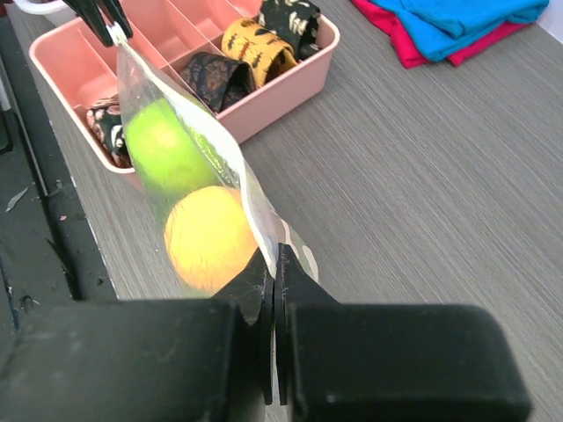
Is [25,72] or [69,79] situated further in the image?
[25,72]

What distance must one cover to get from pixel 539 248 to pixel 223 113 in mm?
383

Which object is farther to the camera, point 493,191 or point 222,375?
point 493,191

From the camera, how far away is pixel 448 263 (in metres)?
0.38

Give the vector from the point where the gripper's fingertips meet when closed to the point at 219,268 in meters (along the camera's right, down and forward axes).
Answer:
(-0.036, 0.017, 0.060)

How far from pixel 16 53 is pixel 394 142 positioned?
1.879 feet

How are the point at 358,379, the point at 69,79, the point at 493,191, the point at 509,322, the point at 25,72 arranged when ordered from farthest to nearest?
the point at 25,72 > the point at 69,79 > the point at 493,191 > the point at 509,322 > the point at 358,379

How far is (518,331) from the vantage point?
1.157 ft

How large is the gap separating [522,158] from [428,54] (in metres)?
0.18

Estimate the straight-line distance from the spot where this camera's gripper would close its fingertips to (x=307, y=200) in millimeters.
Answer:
266

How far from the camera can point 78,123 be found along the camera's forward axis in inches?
14.02

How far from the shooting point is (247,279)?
10.0 cm

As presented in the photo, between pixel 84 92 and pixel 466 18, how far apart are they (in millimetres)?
528

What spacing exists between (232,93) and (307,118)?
0.11m

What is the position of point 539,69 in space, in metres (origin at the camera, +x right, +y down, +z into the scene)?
(0.368, -0.202, 0.488)

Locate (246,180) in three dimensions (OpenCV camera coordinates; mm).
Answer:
(-14, -12, 137)

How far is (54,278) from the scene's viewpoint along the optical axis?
0.38m

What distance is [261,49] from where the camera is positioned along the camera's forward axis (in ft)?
1.24

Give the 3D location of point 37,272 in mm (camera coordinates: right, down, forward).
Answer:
(-273, 70, 380)

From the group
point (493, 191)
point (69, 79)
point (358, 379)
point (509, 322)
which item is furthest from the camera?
point (69, 79)

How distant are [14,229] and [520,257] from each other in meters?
0.58

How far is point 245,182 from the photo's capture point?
0.445 ft

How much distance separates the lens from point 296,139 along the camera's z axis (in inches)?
17.54

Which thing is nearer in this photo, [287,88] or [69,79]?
[287,88]

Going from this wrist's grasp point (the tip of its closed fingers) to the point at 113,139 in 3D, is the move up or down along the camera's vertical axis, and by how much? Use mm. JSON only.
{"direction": "up", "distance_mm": 90}

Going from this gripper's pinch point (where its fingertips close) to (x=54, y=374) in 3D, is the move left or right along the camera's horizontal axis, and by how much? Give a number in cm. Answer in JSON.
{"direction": "left", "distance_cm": 1.8}

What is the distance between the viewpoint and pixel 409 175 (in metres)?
0.42
